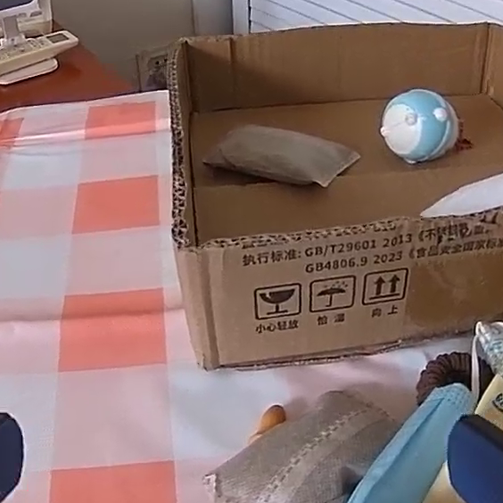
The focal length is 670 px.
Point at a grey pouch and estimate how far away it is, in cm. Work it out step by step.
Position in the image: (289, 156)
Edges: (219, 141), (346, 169)
Size in pixels = √((346 - 219)² + (169 - 141)²) = 130 px
Physical size ≈ 8.1 cm
Depth = focal length × physical size / size in pixels = 670 × 8.1 / 130 = 41.7 cm
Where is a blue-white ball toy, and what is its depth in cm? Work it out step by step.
Position in the image: (418, 120)
Edges: (403, 93), (435, 157)
Size in pixels = √((435 - 403)² + (157 - 93)²) = 72 px
Physical size ≈ 4.5 cm
Depth = focal length × physical size / size in pixels = 670 × 4.5 / 72 = 41.9 cm
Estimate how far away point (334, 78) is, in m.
0.486
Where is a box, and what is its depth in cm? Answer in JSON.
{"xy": [284, 273], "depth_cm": 27.7}
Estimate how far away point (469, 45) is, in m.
0.476
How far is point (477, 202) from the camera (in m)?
0.327
